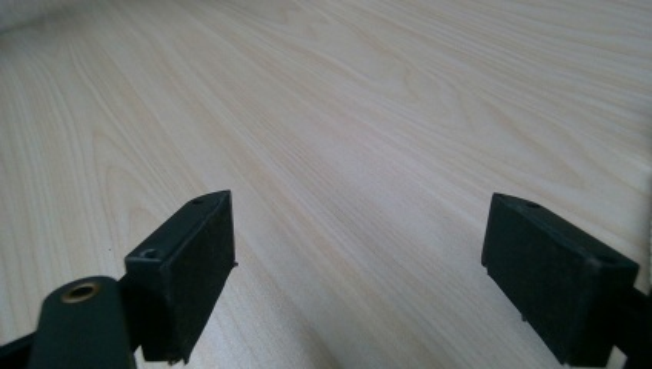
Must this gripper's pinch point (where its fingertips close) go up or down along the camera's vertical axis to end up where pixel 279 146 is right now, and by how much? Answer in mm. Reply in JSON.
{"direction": "up", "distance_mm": 28}

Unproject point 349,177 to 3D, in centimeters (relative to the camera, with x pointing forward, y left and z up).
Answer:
(17.2, -1.2, 0.3)

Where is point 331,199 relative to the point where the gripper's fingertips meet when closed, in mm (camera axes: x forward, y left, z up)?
(53, 6, -1)

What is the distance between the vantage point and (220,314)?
0.138 m

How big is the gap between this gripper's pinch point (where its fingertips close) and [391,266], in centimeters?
4.4

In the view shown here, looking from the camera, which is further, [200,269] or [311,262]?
[311,262]

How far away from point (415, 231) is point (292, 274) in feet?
0.188

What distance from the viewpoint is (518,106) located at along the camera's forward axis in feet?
0.611

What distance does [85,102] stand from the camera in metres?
0.247

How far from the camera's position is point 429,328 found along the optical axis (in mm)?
124

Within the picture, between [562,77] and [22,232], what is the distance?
31.6cm

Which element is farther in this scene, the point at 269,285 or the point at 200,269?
the point at 269,285

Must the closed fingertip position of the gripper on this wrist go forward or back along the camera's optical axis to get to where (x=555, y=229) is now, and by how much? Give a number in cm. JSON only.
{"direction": "back", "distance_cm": 4.0}

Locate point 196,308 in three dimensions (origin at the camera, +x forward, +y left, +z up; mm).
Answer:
(74, 29, -27)

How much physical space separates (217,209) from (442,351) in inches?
3.67

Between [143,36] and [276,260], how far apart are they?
0.876ft

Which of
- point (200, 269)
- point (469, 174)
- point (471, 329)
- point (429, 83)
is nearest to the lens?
point (200, 269)

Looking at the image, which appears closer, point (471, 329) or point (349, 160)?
point (471, 329)

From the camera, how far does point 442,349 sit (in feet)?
0.390

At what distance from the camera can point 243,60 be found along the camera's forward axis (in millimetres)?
252

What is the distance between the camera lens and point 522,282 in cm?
8.1

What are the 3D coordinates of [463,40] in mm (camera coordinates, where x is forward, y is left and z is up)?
(231, -96, 100)

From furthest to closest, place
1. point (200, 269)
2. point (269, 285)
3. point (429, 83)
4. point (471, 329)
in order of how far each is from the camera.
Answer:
point (429, 83) → point (269, 285) → point (471, 329) → point (200, 269)

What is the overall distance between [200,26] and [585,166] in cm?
30.3

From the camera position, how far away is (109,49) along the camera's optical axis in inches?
11.49

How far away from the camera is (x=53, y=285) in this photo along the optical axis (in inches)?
6.15

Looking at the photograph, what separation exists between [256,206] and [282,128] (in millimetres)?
56
